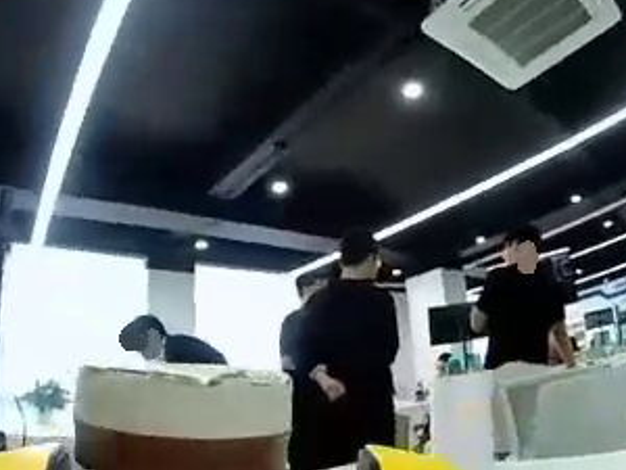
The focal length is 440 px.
Determine the distance from the point at column 368, row 207 to the cup lid at column 184, row 429. Answer in feet. Return JSON. Answer: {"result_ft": 14.9}
What's the camera depth reading for the cup lid at column 184, row 429, in feet? Return JSON. Answer: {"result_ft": 0.3}
what depth is the point at column 188, row 264 at
Answer in feet. Return JSON. Answer: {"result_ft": 16.2}
I want to know how far the point at column 547, row 15 is from the camera. Answer in feet. Return JSON. Answer: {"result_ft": 6.4}
The point at column 384, row 224 is how far from the point at column 547, row 15, in feet? Return JSON. Answer: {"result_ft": 10.7}
Say the depth of the point at column 384, row 224. Answer in feet. Return JSON. Answer: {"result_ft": 16.4}
How far do you reckon the point at column 38, row 291 is from the point at column 188, row 264, in feet? Return JSON. Answer: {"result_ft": 5.8}
